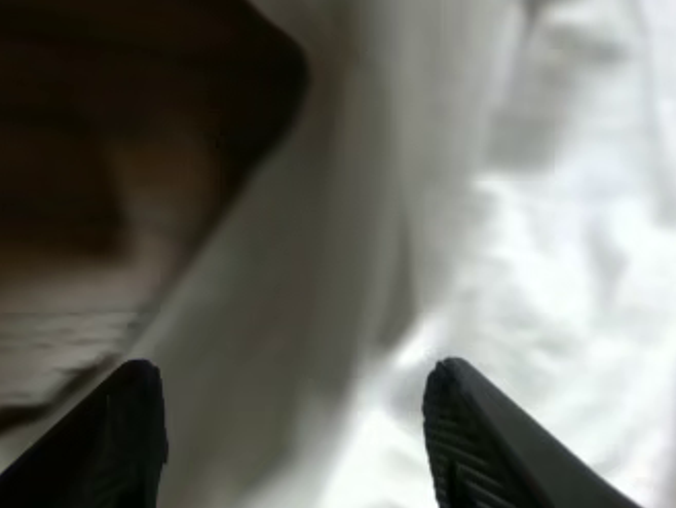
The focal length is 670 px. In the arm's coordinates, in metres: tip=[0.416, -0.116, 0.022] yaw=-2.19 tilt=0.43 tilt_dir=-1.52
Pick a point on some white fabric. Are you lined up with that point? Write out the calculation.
White fabric: at (601, 190)
Spot straight below the gripper: (234, 307)
Error right in the image ≈ 0.080 m
Error up in the image ≈ 0.018 m
Image right, in the arm's axes = (cos(yaw), sin(yaw)) = (cos(-2.19), sin(-2.19)) = (-0.580, -0.814)
Image up, in the arm's axes = (-sin(yaw), cos(yaw)) = (0.814, -0.580)
Move = error right × image right + error up × image up = 0.080 × (-0.580, -0.814) + 0.018 × (0.814, -0.580) = (-0.032, -0.076) m
New position = tip + move = (0.416, -0.116) + (-0.032, -0.076) = (0.384, -0.192) m
Distance to move = √((-0.032)² + (-0.076)²) = 0.082 m
Lined up (within 0.02 m)? 0.082 ≥ 0.02, so no
